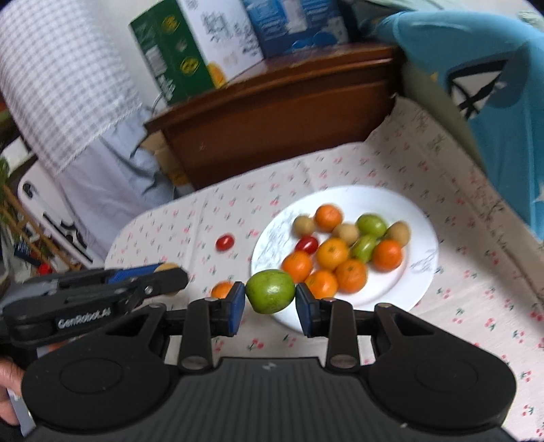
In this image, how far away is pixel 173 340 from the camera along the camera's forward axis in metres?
0.257

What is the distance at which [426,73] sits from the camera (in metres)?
0.235

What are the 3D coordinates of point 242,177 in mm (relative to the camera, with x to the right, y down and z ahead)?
(-48, -93, 457)

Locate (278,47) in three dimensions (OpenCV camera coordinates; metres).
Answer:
(0.026, -0.461, 0.526)

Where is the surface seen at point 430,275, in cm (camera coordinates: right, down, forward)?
(15.2, 4.5, 20.0)

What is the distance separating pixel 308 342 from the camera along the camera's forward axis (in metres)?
0.213

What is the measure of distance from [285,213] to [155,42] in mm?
371

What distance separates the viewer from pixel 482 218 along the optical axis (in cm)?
18.9

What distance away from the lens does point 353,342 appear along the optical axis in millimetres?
66

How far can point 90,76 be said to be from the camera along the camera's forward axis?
0.470 metres

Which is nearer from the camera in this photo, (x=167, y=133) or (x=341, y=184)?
(x=341, y=184)

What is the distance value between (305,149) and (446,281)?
0.341m

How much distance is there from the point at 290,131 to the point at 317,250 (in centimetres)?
25.4

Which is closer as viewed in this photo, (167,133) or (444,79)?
(444,79)

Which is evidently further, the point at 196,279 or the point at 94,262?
the point at 94,262

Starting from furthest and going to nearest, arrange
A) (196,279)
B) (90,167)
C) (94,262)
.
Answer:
(94,262) → (90,167) → (196,279)

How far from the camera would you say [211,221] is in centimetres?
40.0

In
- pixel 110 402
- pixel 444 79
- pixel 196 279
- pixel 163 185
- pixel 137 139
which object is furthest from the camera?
pixel 163 185

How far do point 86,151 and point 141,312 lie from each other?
27.19 inches

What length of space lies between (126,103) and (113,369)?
0.787m

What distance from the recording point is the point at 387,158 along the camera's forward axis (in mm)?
362

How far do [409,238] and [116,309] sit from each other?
0.861 feet

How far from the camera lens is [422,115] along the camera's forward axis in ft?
0.911
